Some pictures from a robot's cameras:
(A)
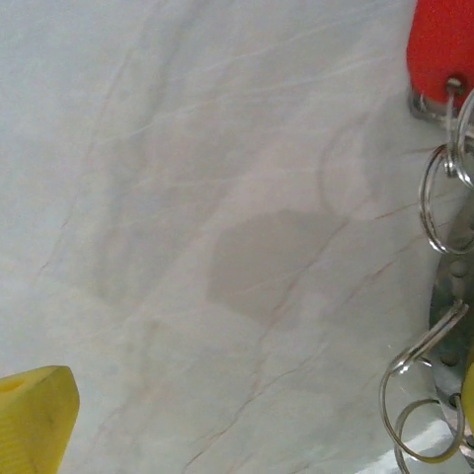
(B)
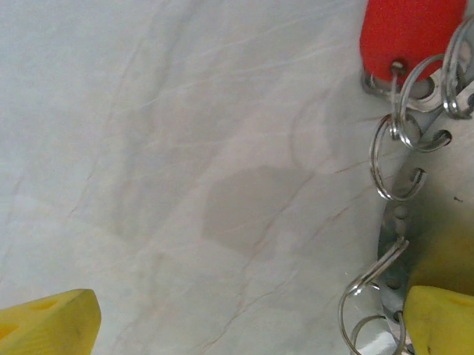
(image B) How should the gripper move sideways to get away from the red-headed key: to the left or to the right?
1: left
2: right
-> 1
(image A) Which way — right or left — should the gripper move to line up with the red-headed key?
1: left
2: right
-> 2
